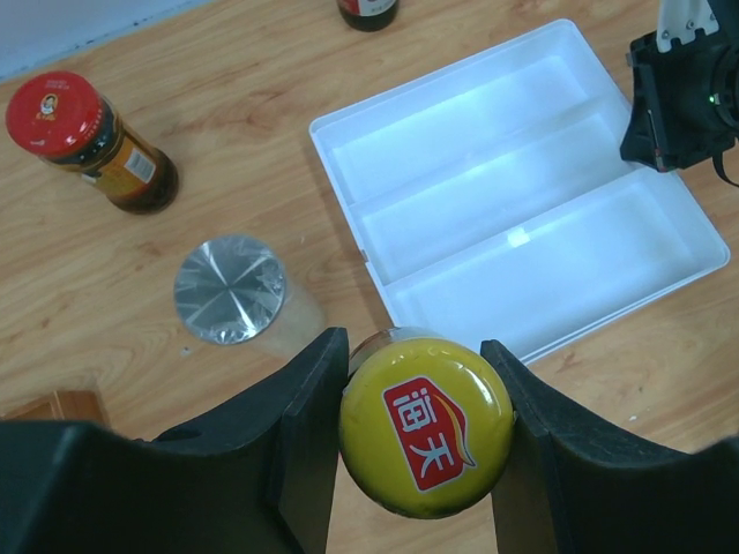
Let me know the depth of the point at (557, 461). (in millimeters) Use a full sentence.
The z-distance from the camera to the point at (557, 461) is 66 millimeters.

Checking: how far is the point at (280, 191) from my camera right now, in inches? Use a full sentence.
Measured from the camera, the point at (280, 191) is 19.4 inches away.

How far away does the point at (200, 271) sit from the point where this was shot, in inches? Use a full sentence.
From the viewpoint of this photo, the point at (200, 271) is 12.4 inches away.

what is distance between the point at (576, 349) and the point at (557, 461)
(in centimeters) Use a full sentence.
A straight line from the point at (576, 349) to the point at (557, 461) would be 39.6 centimeters long.

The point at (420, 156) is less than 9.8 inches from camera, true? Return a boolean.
false

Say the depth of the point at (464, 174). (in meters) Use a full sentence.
The point at (464, 174) appears at a camera distance of 0.474 meters.

